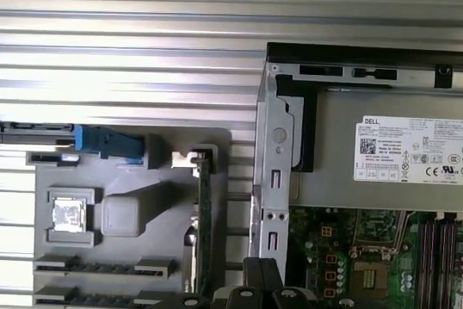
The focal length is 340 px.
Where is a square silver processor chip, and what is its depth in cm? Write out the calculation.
Position in the image: (68, 211)
Endpoints: (52, 215), (85, 215)
Apparent span = 85 − 52 = 33 px
True span ≈ 3.6 cm
Depth = focal length × true span / apparent span = 340 × 3.6 / 33 = 37.1 cm
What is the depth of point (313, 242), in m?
0.364
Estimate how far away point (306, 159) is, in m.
0.210
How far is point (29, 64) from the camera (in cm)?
38.4
